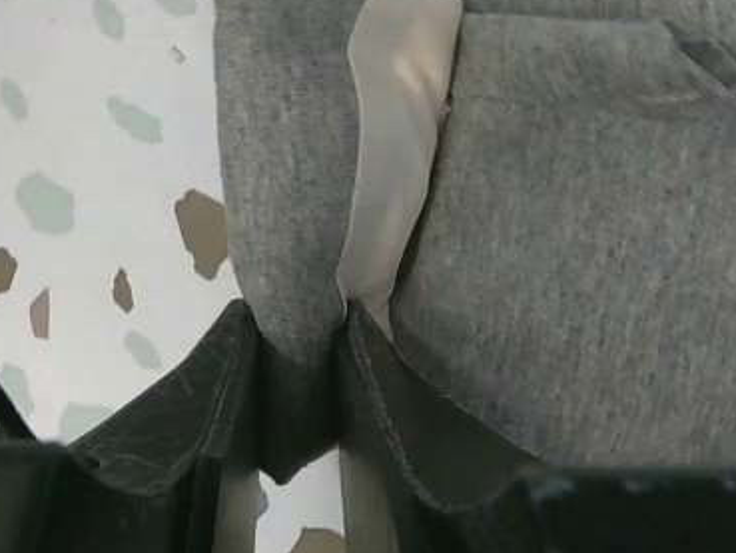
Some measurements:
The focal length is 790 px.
<question>Ranking the spot at pixel column 399, row 474 and the spot at pixel column 529, row 78 by distance from the camera, which comes out farther?
[A] the spot at pixel column 529, row 78 [B] the spot at pixel column 399, row 474</question>
<answer>A</answer>
<question>What's the distance between the spot at pixel column 427, row 26 and the spot at pixel column 399, row 474?
[A] 1.7 inches [B] 3.3 inches</question>
<answer>B</answer>
<question>How far from the camera would you say the spot at pixel column 360, row 224 is?
[A] 7.5 inches [B] 5.1 inches</question>
<answer>B</answer>
<question>From this vantage point, how far off is the spot at pixel column 40, row 368?
[A] 1.8 inches [B] 3.7 inches [C] 0.8 inches [D] 7.8 inches</question>
<answer>D</answer>
